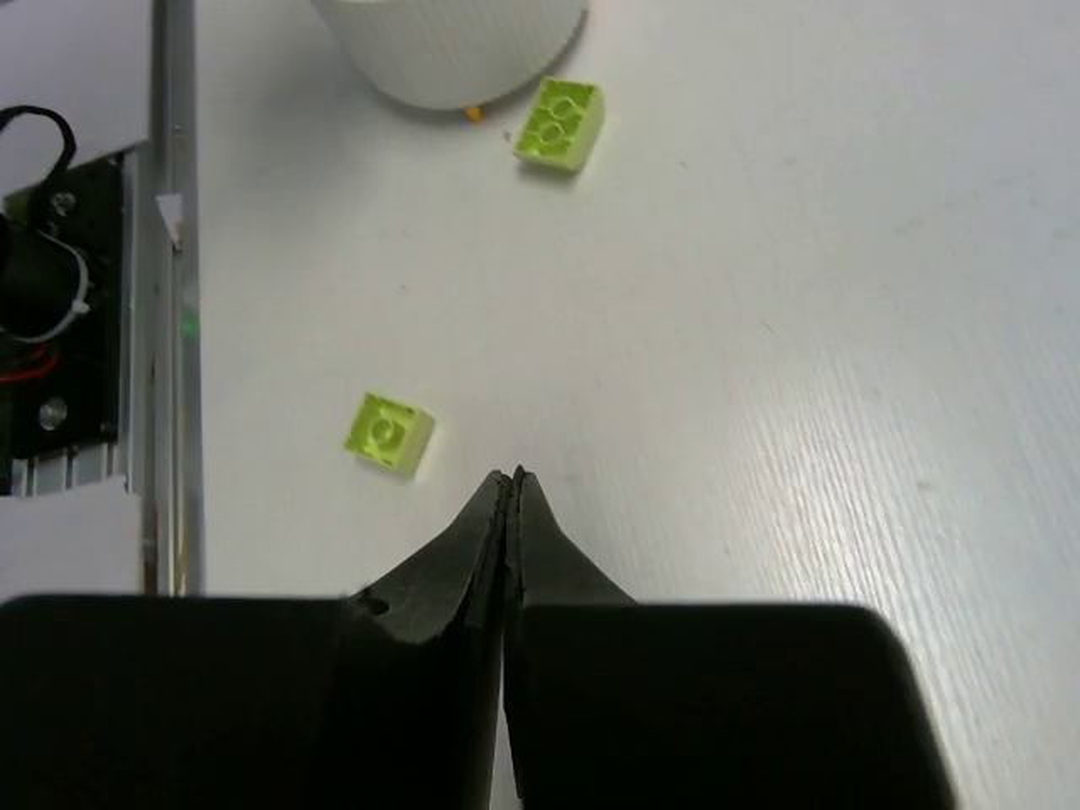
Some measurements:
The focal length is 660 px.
Prompt: If this image had been mistakenly mirrored left-to-right, on which side of the lime green lego at <561, 134> would the lime-green brick at <392, 431> appear, right or left?
Response: right

Prompt: If a gripper meant to grasp the rightmost of the lime green lego at <561, 134> or the lime-green brick at <392, 431> in the image slipped onto the other one, which did it end up grasping?
Response: the lime-green brick

